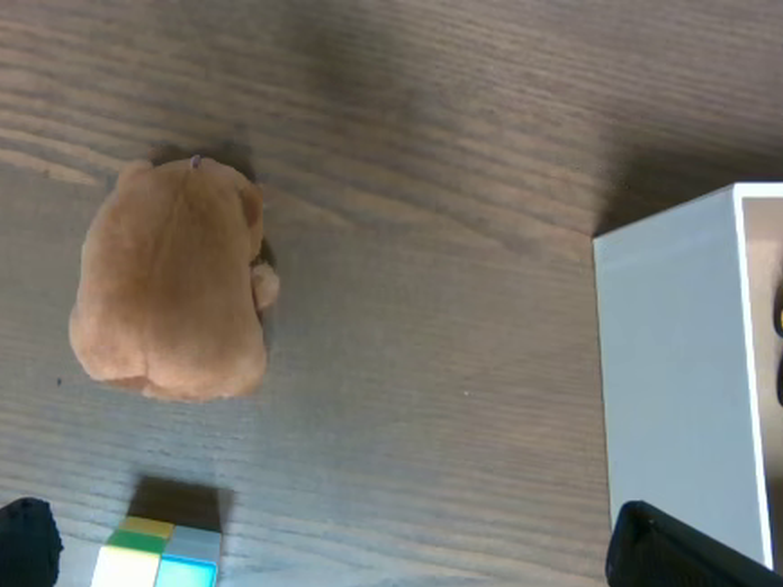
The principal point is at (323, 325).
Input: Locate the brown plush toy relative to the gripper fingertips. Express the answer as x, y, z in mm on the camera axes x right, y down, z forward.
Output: (-61, -30, 133)
